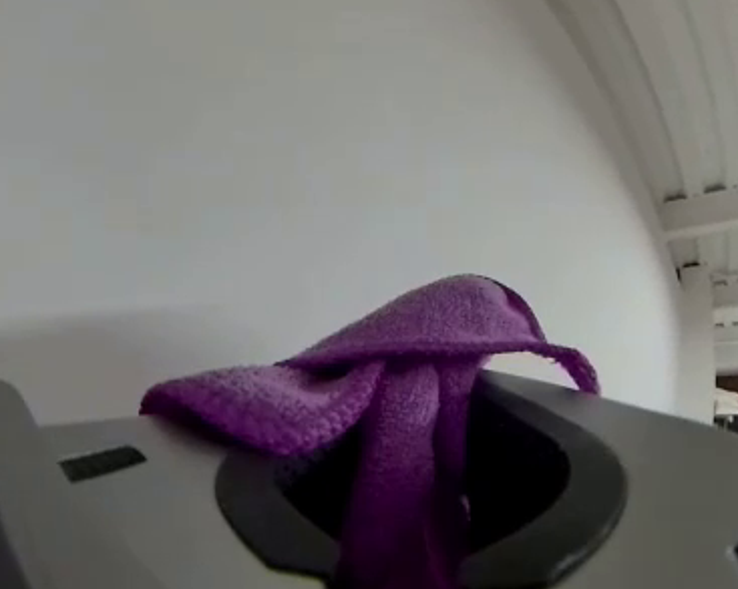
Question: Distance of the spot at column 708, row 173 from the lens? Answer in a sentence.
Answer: The camera sees the spot at column 708, row 173 at a depth of 87.5 cm.

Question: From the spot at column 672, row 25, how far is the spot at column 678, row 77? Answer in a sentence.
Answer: From the spot at column 672, row 25 to the spot at column 678, row 77 it is 23.7 cm.

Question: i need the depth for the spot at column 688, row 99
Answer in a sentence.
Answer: From the viewpoint of this photo, the spot at column 688, row 99 is 62.8 cm away.

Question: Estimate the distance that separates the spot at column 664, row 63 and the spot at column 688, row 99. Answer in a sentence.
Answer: The 3D distance between the spot at column 664, row 63 and the spot at column 688, row 99 comes to 22.5 cm.

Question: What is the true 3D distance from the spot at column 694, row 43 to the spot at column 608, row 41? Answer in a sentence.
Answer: A straight line from the spot at column 694, row 43 to the spot at column 608, row 41 would be 34.3 cm long.

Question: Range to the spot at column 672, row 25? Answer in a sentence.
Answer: Seen from the camera, the spot at column 672, row 25 lies at a depth of 42.7 cm.

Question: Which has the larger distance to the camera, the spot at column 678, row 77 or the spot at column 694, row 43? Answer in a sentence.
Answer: Ranking the spot at column 678, row 77 and the spot at column 694, row 43 by depth, the farther comes out as the spot at column 678, row 77.

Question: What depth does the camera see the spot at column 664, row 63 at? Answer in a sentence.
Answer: The camera sees the spot at column 664, row 63 at a depth of 56.4 cm.

